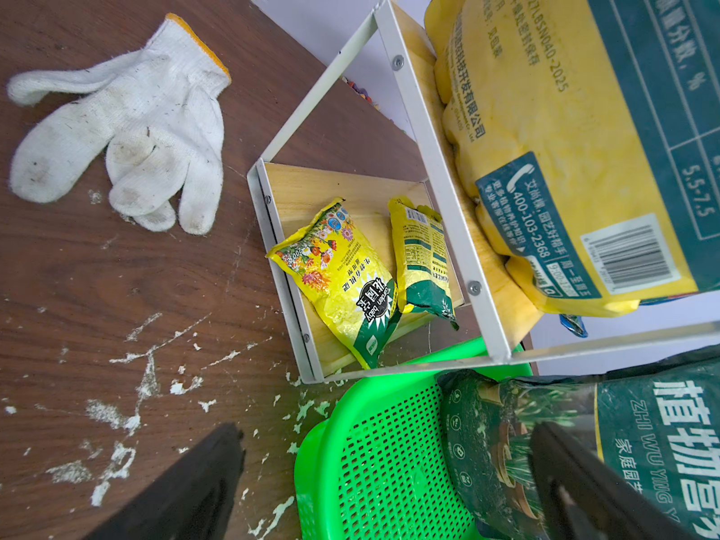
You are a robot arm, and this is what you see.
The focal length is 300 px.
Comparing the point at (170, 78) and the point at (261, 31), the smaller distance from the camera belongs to the point at (170, 78).
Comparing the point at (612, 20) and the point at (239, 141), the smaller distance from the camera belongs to the point at (612, 20).
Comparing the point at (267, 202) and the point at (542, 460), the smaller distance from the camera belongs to the point at (542, 460).
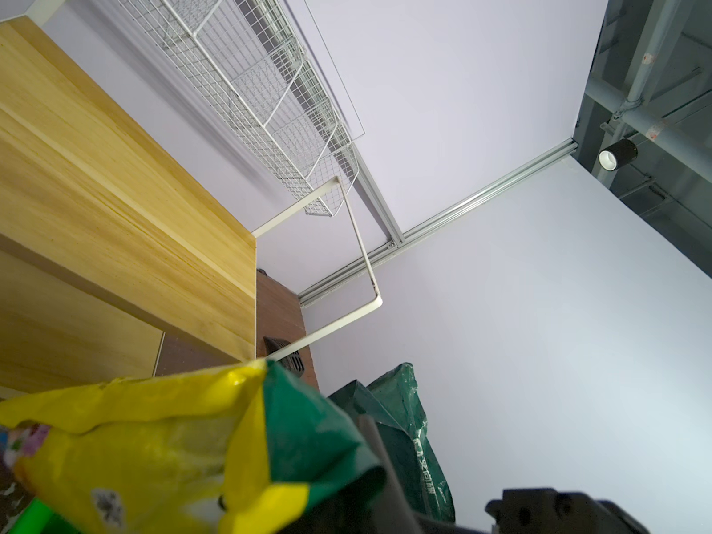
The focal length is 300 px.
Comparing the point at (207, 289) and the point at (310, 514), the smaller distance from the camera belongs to the point at (310, 514).
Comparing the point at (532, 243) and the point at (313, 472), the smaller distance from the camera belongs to the point at (313, 472).
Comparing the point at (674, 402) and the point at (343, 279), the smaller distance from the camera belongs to the point at (674, 402).
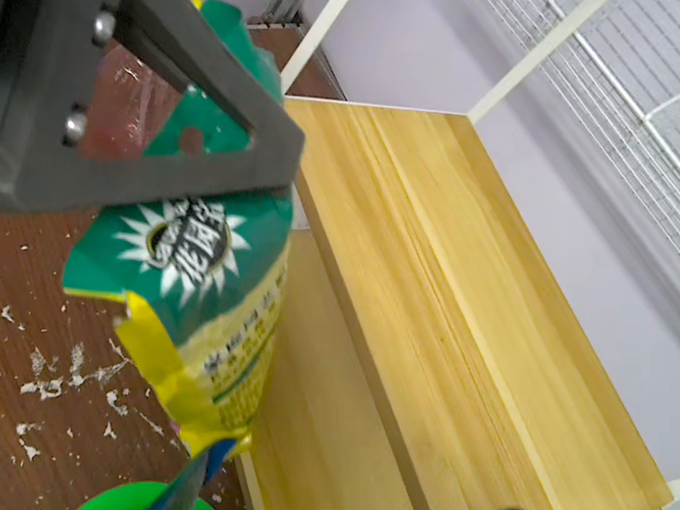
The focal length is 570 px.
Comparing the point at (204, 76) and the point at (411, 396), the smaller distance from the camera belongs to the point at (204, 76).
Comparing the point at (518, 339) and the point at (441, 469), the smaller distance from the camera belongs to the point at (441, 469).
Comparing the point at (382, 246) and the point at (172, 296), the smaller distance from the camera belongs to the point at (172, 296).
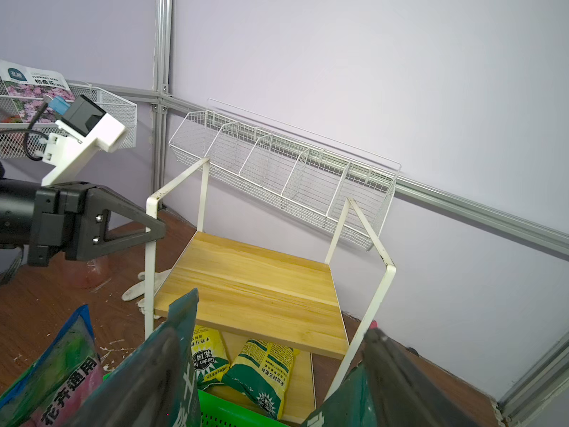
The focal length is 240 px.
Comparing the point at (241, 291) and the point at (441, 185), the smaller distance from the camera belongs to the point at (241, 291).
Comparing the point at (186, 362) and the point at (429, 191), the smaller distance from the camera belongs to the point at (186, 362).
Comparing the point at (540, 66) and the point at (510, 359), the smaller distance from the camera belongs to the point at (540, 66).
